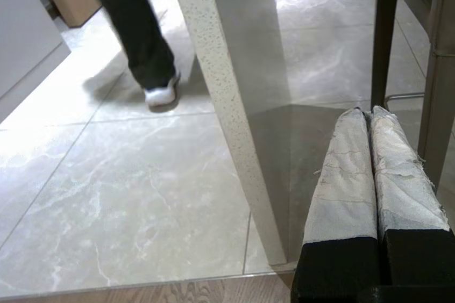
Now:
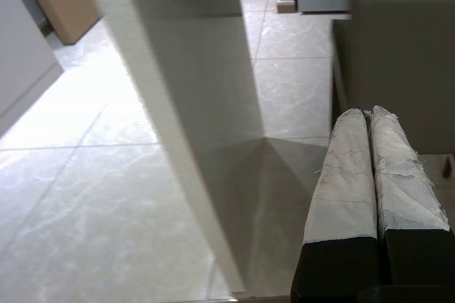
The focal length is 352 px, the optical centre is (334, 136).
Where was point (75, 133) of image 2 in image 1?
[85, 109]
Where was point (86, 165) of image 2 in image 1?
[98, 140]
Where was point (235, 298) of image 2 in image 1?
[275, 272]
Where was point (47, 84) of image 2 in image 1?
[53, 64]
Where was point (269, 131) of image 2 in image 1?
[295, 98]
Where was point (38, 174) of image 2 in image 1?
[47, 152]
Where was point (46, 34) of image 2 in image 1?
[53, 18]
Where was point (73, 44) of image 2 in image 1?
[79, 26]
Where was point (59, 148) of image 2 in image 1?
[69, 124]
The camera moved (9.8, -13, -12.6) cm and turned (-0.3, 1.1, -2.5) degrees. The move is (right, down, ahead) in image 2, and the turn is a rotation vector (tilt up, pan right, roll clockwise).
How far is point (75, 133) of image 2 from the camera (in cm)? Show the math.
Match in image 1: (85, 109)
Lens distortion: small
With the camera's turn undone = (85, 109) rotated by (0.3, -1.1, 2.5) degrees = (76, 96)
Parallax in y = 96 - 133 = -37 px
Pixels from centre = 96 - 136 = -40 px
Depth = (focal length * move down - pixels from centre * move ahead) / parallax = (352 * (-13) - (-40) * (-12.6)) / (-37) = (-4576 - 504) / (-37) = -5080 / (-37) = 137.3 cm
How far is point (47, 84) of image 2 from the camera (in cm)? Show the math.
Match in image 1: (53, 64)
Lens distortion: small
With the camera's turn undone = (53, 64) rotated by (0.3, -1.1, 2.5) degrees = (45, 48)
Parallax in y = 48 - 84 = -36 px
Pixels from centre = 48 - 136 = -88 px
Depth = (focal length * move down - pixels from centre * move ahead) / parallax = (352 * (-13) - (-88) * (-12.6)) / (-36) = (-4576 - 1108.8) / (-36) = -5684.8 / (-36) = 157.9 cm
